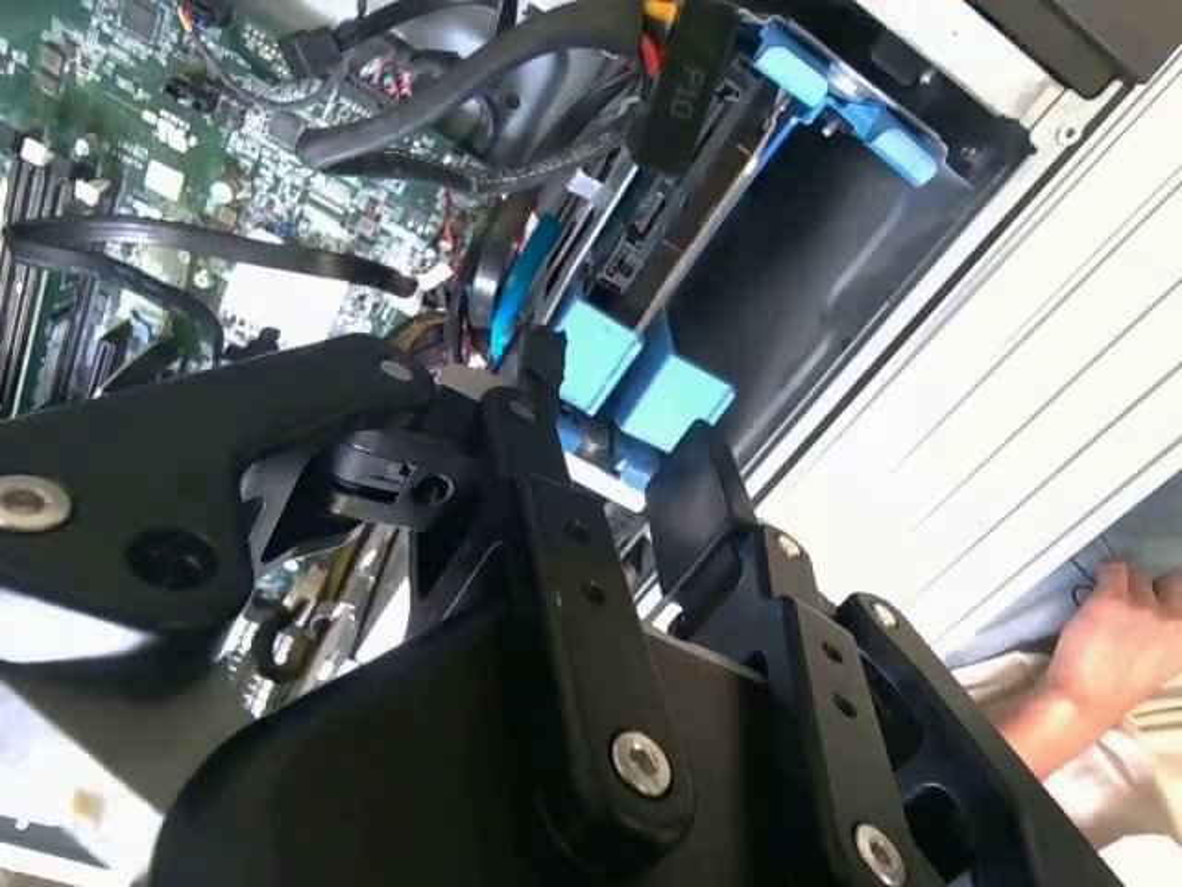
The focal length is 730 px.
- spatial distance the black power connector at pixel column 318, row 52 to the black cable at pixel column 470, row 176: 12.8 centimeters
